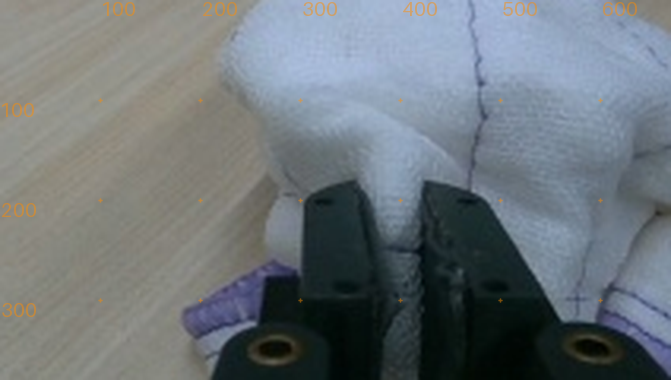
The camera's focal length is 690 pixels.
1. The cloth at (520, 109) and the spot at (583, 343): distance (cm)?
A straight line from the cloth at (520, 109) to the spot at (583, 343) would be 4.9 centimeters long.
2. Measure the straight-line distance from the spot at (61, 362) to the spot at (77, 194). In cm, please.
Between the spot at (61, 362) and the spot at (77, 194), the distance is 4.4 centimeters.
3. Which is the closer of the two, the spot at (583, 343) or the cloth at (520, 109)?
When the spot at (583, 343) and the cloth at (520, 109) are compared by distance to the camera, the closer is the spot at (583, 343).
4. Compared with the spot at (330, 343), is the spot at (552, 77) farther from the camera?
yep
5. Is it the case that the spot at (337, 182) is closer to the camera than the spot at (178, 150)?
yep
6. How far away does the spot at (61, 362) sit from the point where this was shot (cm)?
The z-distance from the camera to the spot at (61, 362) is 14.4 centimeters.
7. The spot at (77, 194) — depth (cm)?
The range from the camera to the spot at (77, 194) is 17.0 centimeters.
